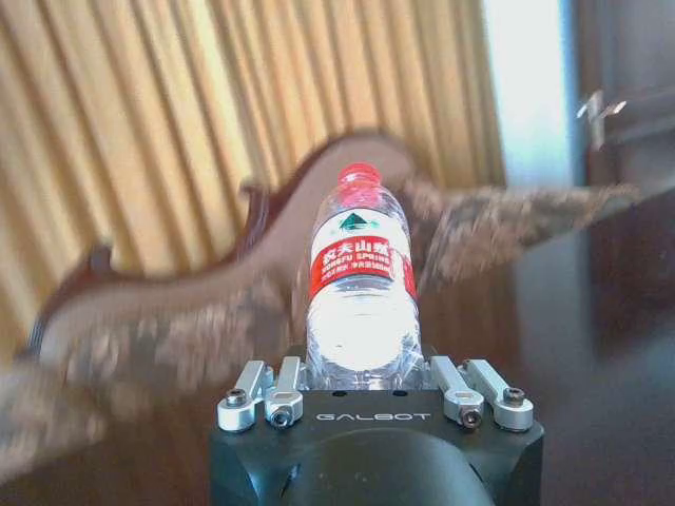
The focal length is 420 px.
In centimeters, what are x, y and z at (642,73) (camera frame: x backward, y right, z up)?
(-164.7, 121.2, 73.9)

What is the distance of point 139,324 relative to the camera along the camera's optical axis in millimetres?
1170

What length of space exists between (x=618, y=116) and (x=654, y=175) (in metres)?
0.307

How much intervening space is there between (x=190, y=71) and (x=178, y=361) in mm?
1203

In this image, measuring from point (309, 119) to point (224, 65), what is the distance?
44.5 cm

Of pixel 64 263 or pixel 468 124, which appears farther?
pixel 468 124

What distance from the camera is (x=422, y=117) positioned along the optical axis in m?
2.234

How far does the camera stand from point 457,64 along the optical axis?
2.289m

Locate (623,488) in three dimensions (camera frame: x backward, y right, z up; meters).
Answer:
(-0.217, 0.150, -0.122)

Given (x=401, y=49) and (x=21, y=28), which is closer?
(x=21, y=28)

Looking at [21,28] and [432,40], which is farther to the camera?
[432,40]

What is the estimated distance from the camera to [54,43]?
1516mm

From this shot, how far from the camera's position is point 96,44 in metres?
1.570

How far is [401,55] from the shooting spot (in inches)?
84.99

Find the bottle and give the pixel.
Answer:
[363, 276]

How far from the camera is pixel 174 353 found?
1.149 metres

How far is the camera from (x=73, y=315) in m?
1.209

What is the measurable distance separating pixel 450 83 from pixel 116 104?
5.500 ft
